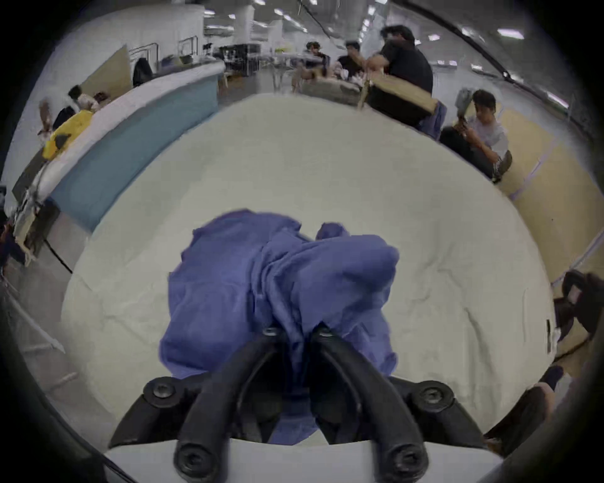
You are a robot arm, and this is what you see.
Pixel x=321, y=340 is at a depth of 8 cm.
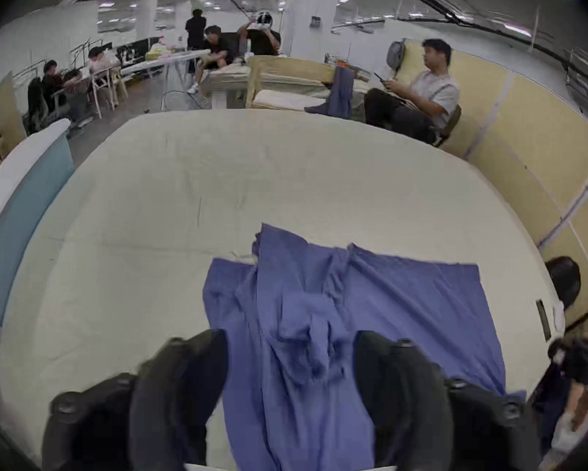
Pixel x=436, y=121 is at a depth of 108 cm.
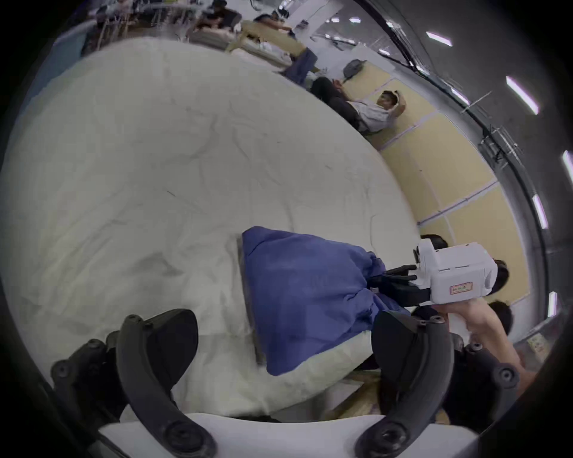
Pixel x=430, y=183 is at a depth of 119 cm.
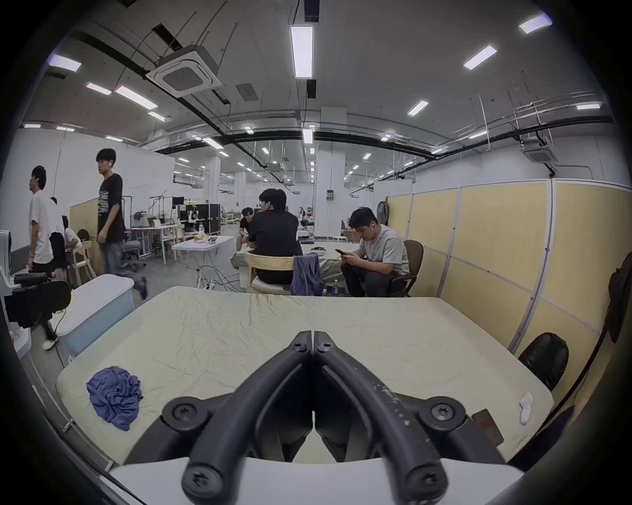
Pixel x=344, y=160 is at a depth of 627 cm.
